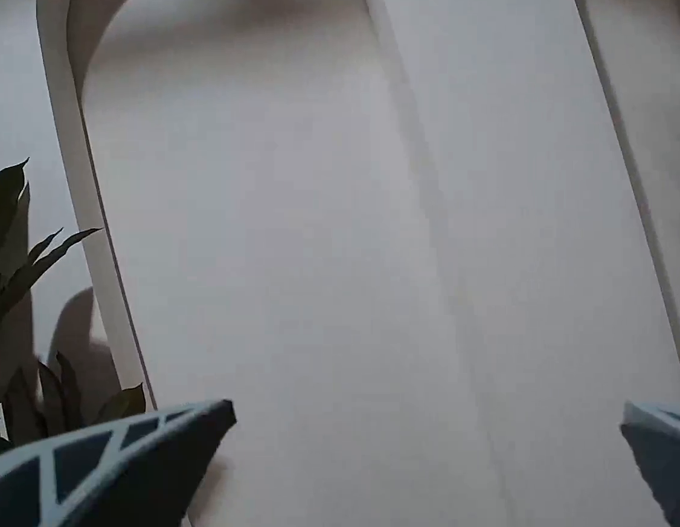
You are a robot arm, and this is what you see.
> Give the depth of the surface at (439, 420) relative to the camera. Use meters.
1.539 m
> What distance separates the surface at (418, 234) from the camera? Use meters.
1.553 m
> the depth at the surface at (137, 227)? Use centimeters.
151.7 cm
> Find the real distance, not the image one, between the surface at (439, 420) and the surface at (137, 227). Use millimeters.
917 mm
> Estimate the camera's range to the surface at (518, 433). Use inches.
54.0 in
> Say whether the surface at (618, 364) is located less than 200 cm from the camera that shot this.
yes
